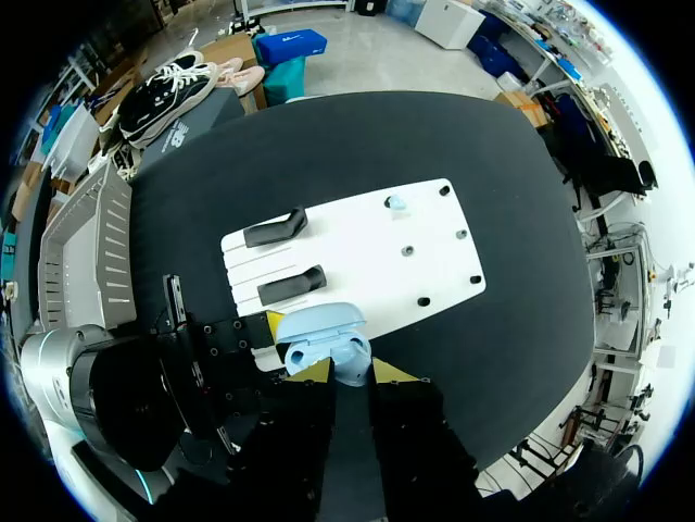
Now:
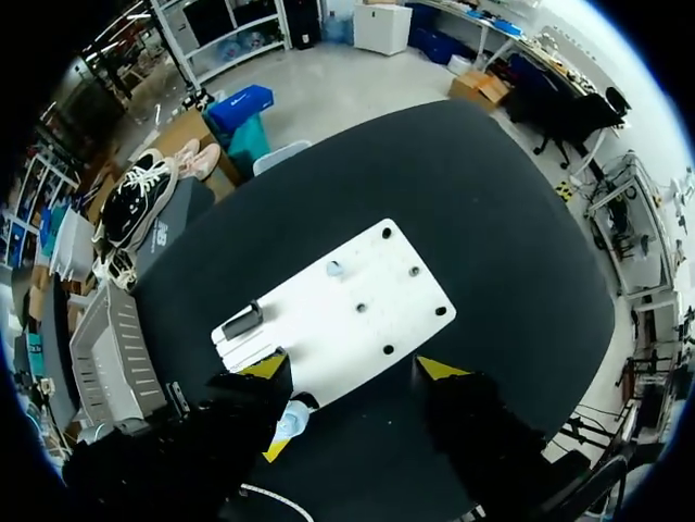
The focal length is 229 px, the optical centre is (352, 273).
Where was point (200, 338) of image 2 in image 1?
[206, 243]
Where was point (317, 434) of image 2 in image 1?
hidden
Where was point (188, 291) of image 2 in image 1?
[205, 188]
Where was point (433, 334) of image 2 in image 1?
[465, 299]
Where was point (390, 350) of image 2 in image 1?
[425, 303]
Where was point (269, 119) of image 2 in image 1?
[310, 67]
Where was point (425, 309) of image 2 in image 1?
[462, 273]
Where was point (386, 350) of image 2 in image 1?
[420, 302]
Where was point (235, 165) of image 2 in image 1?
[266, 97]
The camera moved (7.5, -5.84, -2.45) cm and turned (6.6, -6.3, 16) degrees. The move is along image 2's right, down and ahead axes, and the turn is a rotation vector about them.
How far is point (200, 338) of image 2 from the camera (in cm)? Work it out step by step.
Same point in image 1: (206, 243)
Lens distortion: too large to triangulate
Depth by eye ≈ 27.8 cm
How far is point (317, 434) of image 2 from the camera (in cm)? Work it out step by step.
Same point in image 1: hidden, so can't triangulate
Depth by eye ≈ 24.7 cm
